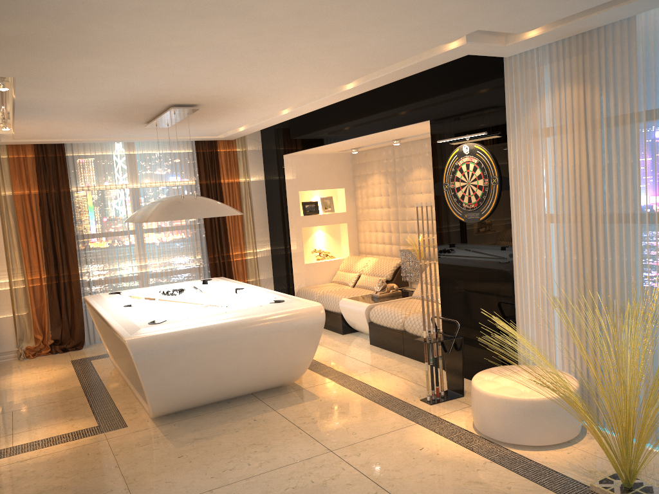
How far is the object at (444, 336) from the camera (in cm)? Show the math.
Edges: (446, 317), (448, 353)
Real size ~ 29.3 cm
Size in the image = sqrt((448 - 446)**2 + (353 - 317)**2) = 36 px
Focal length ~ 570 px
Distance = focal length * real size / size in the image = 570 * 29.3 / 36 = 463.9 cm
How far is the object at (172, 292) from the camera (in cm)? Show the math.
Edges: (160, 293), (185, 290)
Real size ~ 27.2 cm
Size in the image = sqrt((185 - 160)**2 + (293 - 290)**2) = 25 px
Distance = focal length * real size / size in the image = 570 * 27.2 / 25 = 620.2 cm
